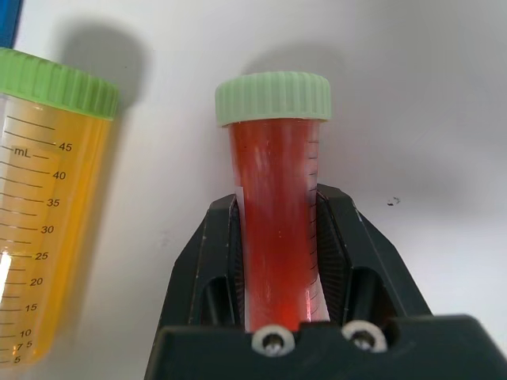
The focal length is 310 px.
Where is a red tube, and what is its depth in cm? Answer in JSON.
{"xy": [275, 150], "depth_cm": 8.0}
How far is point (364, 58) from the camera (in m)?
0.100
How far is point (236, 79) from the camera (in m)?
0.080
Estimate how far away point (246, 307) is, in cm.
9.6
